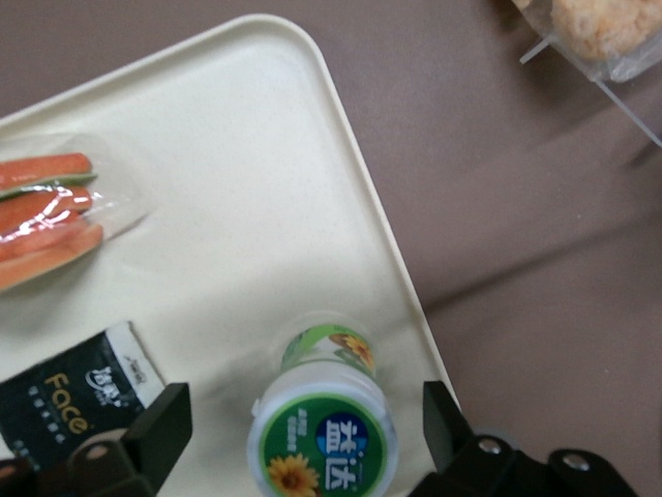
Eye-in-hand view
Input: Now find how far the surface at (131,71) is from the black packet at pixel (72,400). I need it in cm.
Output: Around 17.0 cm
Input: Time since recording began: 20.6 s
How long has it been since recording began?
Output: 20.6 s
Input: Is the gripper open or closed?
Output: Open
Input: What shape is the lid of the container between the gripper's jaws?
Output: Round
Input: Which of the surface at (136,327) and the surface at (560,458) is at the front, depth-wise?
Output: The surface at (560,458)
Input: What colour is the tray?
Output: Off-white
